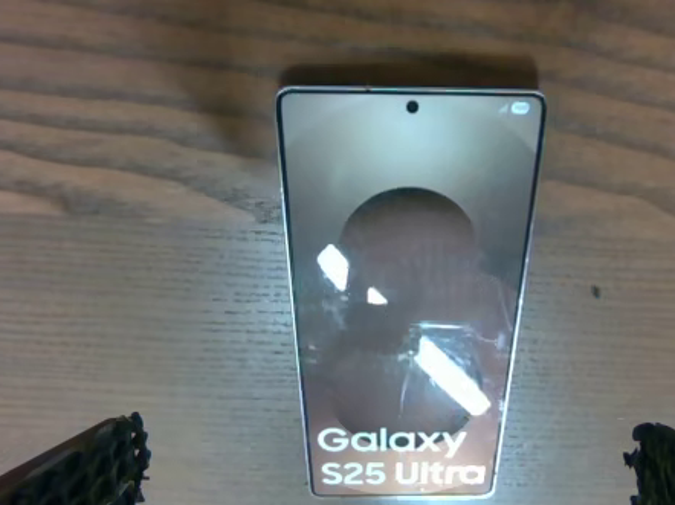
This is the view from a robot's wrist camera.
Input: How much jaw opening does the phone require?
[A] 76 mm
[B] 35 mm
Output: [A]
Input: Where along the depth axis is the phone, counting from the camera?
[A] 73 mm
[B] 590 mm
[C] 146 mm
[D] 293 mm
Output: [C]
